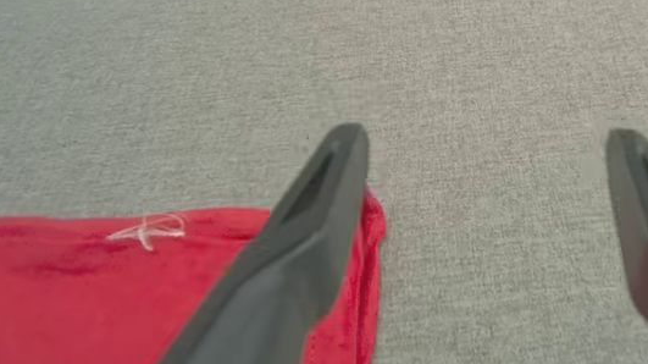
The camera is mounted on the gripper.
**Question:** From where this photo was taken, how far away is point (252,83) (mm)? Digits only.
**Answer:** 267

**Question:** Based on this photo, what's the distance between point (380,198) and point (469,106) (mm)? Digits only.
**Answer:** 52

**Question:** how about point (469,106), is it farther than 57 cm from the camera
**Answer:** No.

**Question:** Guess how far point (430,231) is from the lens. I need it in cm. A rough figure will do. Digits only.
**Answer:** 20

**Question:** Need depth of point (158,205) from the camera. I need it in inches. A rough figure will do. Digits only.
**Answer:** 9

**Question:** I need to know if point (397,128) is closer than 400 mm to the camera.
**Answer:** Yes.

